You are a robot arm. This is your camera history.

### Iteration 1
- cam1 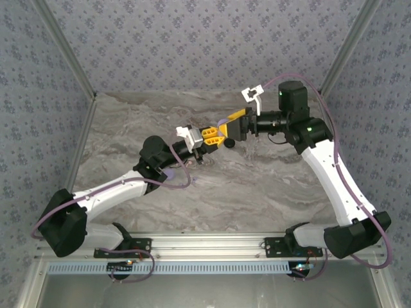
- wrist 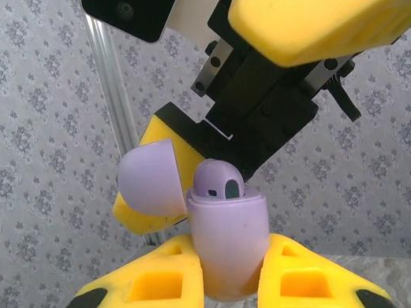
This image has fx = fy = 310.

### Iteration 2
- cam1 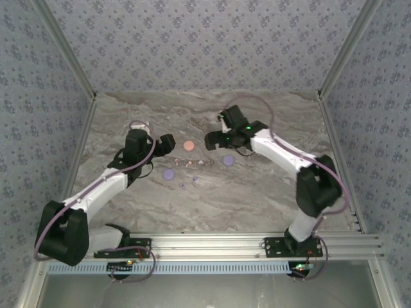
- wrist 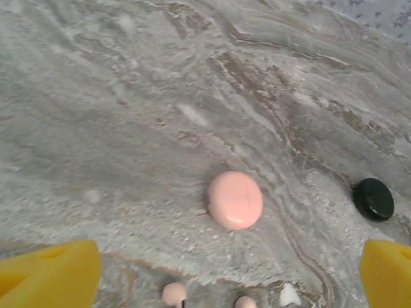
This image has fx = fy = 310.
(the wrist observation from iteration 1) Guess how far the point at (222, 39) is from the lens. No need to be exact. 152 millimetres
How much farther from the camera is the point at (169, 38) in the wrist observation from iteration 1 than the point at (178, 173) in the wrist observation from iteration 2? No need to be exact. 445 millimetres
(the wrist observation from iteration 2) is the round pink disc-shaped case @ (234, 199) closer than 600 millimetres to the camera yep
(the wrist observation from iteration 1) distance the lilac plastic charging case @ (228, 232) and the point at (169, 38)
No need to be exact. 701 millimetres
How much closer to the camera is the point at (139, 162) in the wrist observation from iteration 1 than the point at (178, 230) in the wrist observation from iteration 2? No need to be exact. 165 millimetres
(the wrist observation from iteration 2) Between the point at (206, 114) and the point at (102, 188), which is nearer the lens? the point at (102, 188)
